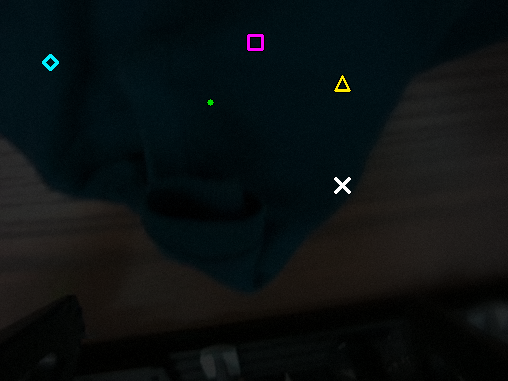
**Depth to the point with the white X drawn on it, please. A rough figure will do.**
It's about 7in away.

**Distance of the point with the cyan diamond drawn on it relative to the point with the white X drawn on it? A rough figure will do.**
That's roughly 5in.

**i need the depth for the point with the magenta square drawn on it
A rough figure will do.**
Looks like 5in.

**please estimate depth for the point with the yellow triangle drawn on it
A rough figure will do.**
The point with the yellow triangle drawn on it sits about 5in away.

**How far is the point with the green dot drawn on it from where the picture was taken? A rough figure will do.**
Maybe 5in.

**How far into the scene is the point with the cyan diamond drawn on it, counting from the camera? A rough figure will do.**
5in from the camera.

